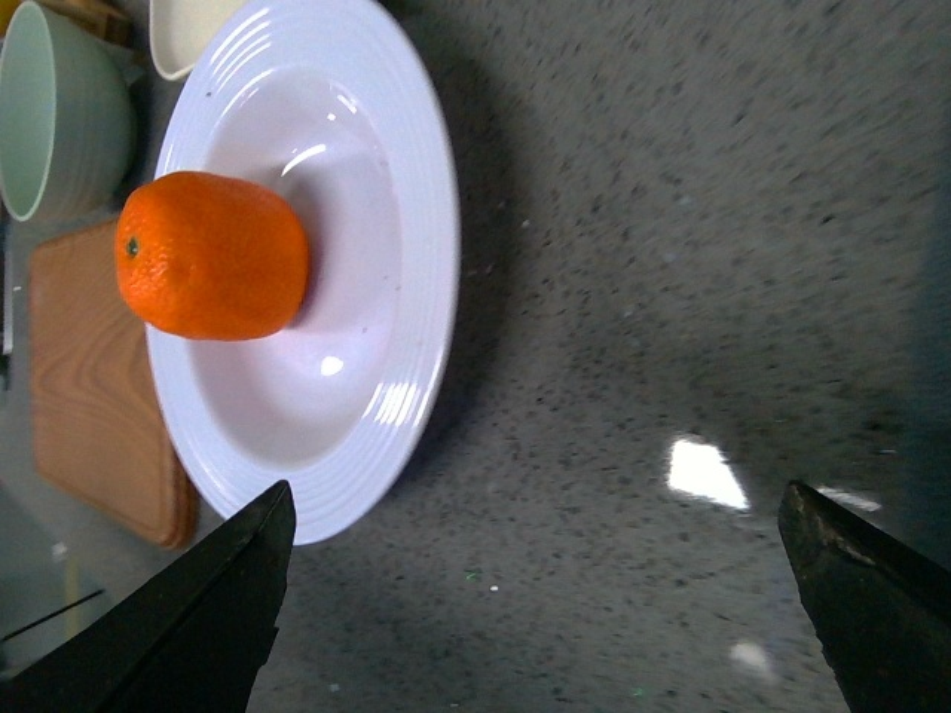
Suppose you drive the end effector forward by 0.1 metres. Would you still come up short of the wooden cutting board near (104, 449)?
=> yes
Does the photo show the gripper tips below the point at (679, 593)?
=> No.
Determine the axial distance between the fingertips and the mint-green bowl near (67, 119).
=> Still 0.299 metres.
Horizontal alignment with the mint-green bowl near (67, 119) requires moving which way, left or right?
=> For the mint-green bowl near (67, 119), it's left.
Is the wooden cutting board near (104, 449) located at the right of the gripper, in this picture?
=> no
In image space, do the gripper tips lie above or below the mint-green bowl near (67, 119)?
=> The gripper tips appear below the mint-green bowl near (67, 119) in the shot.
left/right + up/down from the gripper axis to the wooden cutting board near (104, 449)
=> The gripper should go 0.284 metres left and 0.203 metres down.
